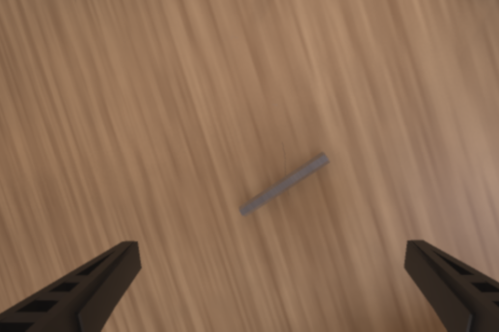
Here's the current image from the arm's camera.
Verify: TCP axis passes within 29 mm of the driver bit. Yes.
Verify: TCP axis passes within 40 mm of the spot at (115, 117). No.
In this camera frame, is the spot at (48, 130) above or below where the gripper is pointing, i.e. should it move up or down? Up.
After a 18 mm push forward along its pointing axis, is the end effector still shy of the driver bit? Yes.
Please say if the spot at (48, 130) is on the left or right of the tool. Left.
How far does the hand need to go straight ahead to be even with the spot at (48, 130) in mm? ~81 mm.
